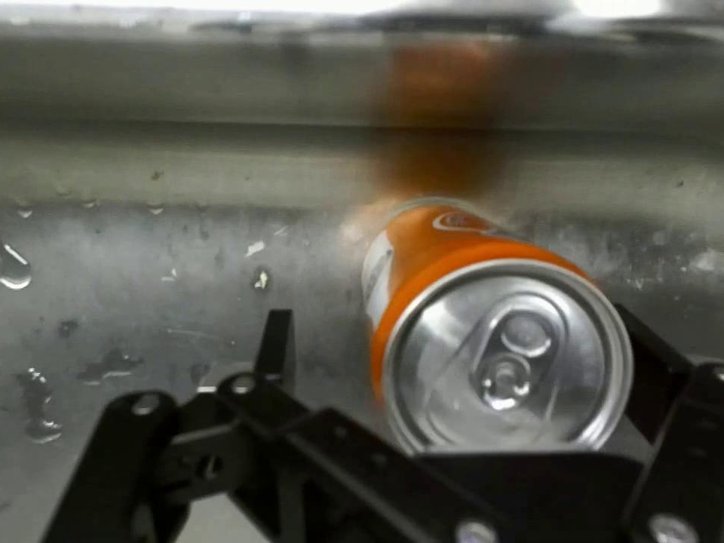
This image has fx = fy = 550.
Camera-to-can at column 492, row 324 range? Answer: The depth is 12.1 centimeters.
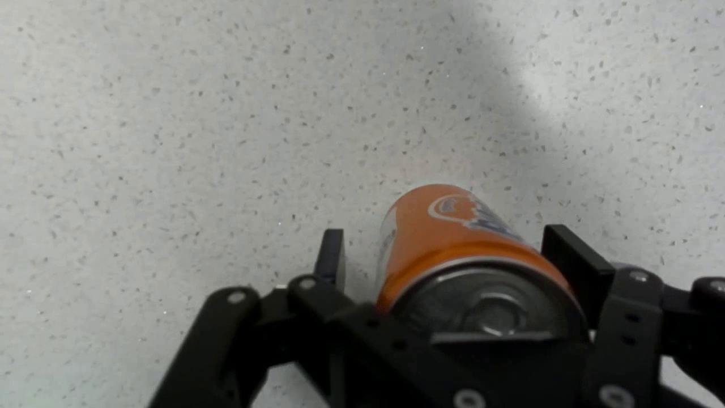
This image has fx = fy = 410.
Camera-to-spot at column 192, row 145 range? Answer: The depth is 20.3 centimeters.
